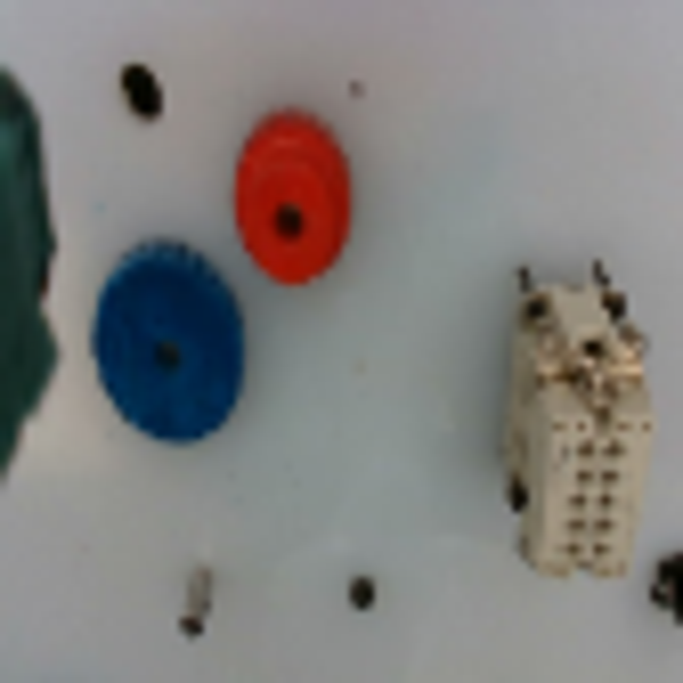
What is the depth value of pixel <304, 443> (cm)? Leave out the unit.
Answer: 30.6
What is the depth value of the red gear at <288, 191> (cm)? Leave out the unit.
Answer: 25.1
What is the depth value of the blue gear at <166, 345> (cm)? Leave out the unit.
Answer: 28.9
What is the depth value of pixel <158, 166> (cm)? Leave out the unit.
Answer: 27.1
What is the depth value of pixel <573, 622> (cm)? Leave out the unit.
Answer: 34.1
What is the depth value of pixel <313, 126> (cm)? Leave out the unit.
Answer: 25.2
